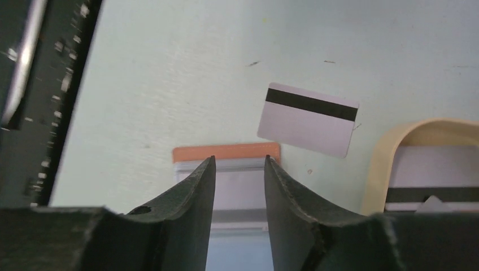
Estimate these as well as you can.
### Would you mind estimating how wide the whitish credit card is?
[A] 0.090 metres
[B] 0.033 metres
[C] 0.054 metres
[C]

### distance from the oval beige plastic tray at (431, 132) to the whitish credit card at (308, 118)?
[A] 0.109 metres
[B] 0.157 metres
[A]

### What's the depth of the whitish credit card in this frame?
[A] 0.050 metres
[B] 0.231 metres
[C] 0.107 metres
[B]

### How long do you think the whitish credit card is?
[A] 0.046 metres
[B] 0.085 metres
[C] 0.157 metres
[B]

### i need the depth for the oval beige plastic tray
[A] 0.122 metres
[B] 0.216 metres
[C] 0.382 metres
[B]

